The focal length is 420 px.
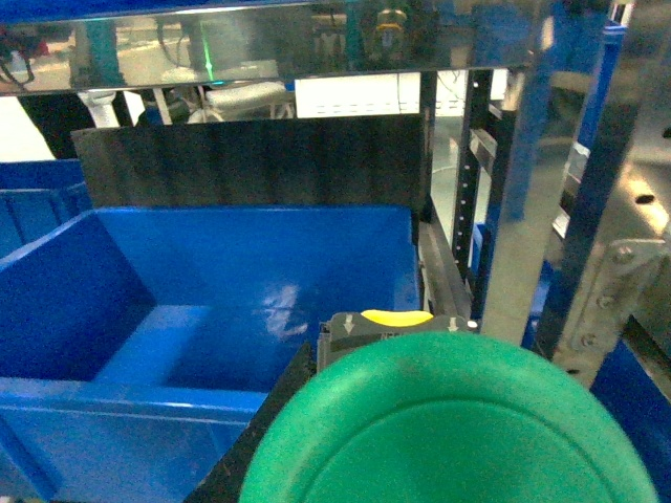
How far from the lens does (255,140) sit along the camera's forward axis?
556 mm

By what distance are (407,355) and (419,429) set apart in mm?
12

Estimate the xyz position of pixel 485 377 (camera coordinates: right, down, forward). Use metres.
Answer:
(0.023, 0.019, 0.067)

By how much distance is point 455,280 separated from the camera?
25.61 inches

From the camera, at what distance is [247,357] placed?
0.56 metres

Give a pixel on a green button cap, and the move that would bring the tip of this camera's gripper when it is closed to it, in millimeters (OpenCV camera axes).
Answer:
[451, 430], offset (8, 4, -37)

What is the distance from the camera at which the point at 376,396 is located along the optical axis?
66mm

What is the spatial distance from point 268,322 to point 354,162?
0.26 metres

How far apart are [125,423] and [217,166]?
36.2cm

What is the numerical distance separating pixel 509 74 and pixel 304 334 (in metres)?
0.43

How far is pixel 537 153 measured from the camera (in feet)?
0.85

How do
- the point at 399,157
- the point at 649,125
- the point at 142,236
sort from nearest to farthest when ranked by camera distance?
the point at 649,125 → the point at 399,157 → the point at 142,236

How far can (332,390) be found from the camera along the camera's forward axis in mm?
68

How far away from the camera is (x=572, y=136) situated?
0.25 metres

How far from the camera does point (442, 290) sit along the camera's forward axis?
628 mm

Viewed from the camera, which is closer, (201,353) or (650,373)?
(650,373)

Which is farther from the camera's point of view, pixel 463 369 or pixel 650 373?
pixel 650 373

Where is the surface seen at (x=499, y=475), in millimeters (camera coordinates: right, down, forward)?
(24, 33, 62)
